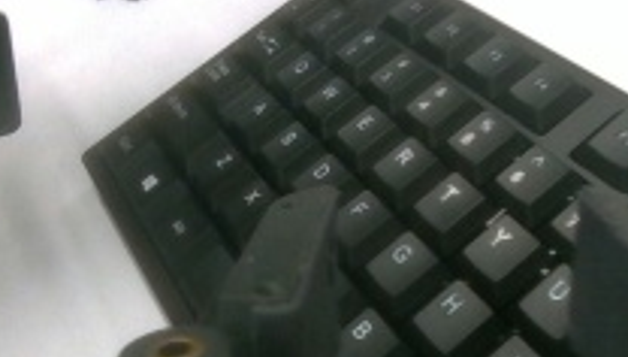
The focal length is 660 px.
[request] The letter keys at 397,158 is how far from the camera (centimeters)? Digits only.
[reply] 17.4
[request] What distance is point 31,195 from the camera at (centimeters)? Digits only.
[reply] 25.6
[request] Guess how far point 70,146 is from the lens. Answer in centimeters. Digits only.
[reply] 26.5
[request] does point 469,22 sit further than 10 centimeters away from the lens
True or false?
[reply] True
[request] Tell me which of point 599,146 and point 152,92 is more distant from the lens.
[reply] point 152,92
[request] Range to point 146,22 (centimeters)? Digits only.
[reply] 30.3
